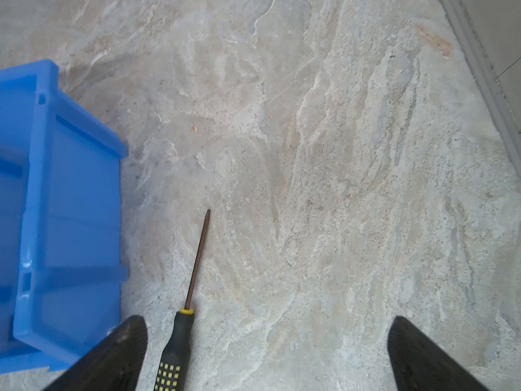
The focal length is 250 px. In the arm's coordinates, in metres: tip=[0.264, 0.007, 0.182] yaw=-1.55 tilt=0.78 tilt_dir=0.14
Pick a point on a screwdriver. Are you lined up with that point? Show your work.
Screwdriver: pixel (180, 328)
Where the gripper would land if lowered straight down: (282, 287)
Gap right in the picture ≈ -0.099 m
Gap up in the picture ≈ -0.032 m
Picture right, in the arm's axes = (cos(yaw), sin(yaw)) = (cos(-1.55), sin(-1.55)) = (0.021, -1.000)
Picture up, in the arm's axes = (-sin(yaw), cos(yaw)) = (1.000, 0.021)
Move = gap right × picture right + gap up × picture up = -0.099 × (0.021, -1.000) + (-0.032) × (1.000, 0.021) = (-0.034, 0.098) m
New position = tip + move = (0.264, 0.007) + (-0.034, 0.098) = (0.230, 0.105) m
Length of the move = √((-0.034)² + 0.098²) = 0.104 m
Lined up (within 0.02 m)? 0.104 ≥ 0.02, so no
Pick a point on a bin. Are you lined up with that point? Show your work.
Bin: pixel (72, 186)
Where the gripper would land if lowered straight down: (282, 287)
Gap right in the picture ≈ -0.181 m
Gap up in the picture ≈ 0.085 m
Picture right, in the arm's axes = (cos(yaw), sin(yaw)) = (cos(-1.55), sin(-1.55)) = (0.021, -1.000)
Picture up, in the arm's axes = (-sin(yaw), cos(yaw)) = (1.000, 0.021)
Move = gap right × picture right + gap up × picture up = -0.181 × (0.021, -1.000) + 0.085 × (1.000, 0.021) = (0.081, 0.183) m
New position = tip + move = (0.264, 0.007) + (0.081, 0.183) = (0.345, 0.190) m
Length of the move = √(0.081² + 0.183²) = 0.200 m
Lined up (within 0.02 m)? 0.200 ≥ 0.02, so no
